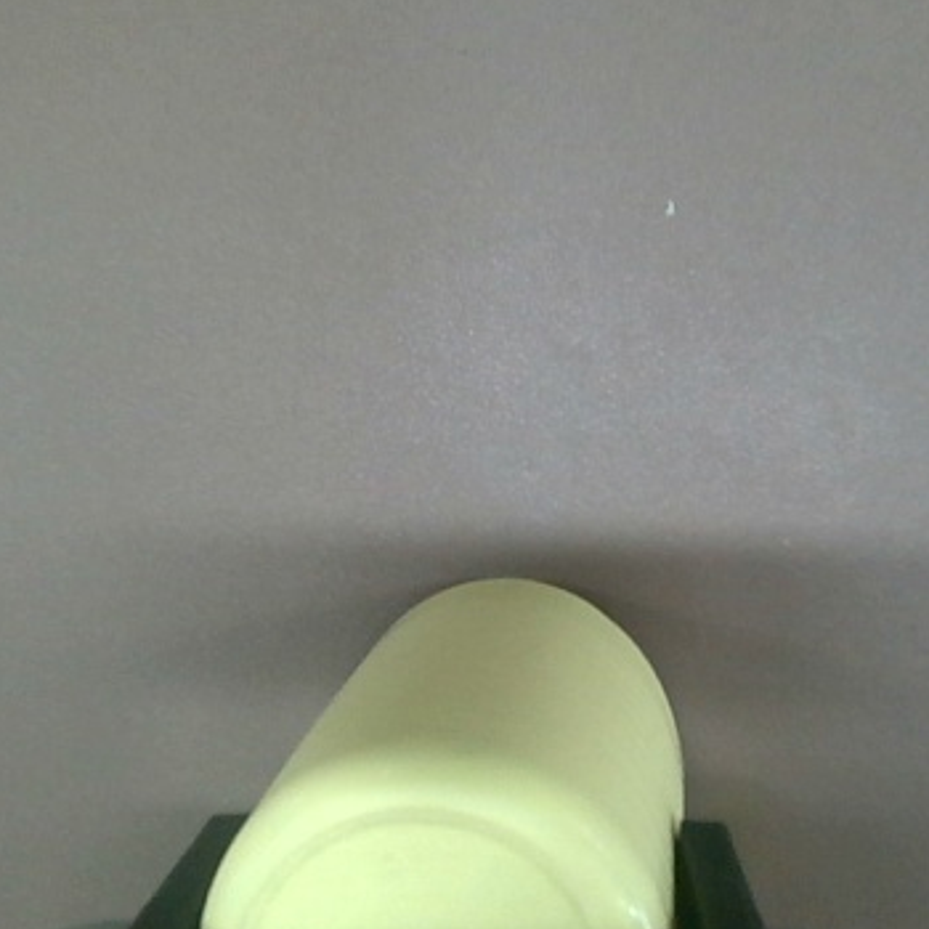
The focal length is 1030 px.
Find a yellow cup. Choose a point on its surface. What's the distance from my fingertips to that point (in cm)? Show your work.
Where the fingertips would meet: at (475, 871), depth ≈ 16.4 cm
Yellow cup: at (439, 919), depth ≈ 11.7 cm
Forward = object depth - fingertip depth = 11.7 - 16.4 = -4.7 cm
Right of the fingertips ≈ -0.1 cm
Down from the fingertips ≈ -1.2 cm
Straight-line distance = √(forward² + right² + down²) = √((-4.7)² + (-0.1)² + (-1.2)²) = 4.9 cm
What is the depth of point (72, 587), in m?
0.209
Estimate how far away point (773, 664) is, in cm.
19.7
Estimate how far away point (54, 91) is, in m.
0.209
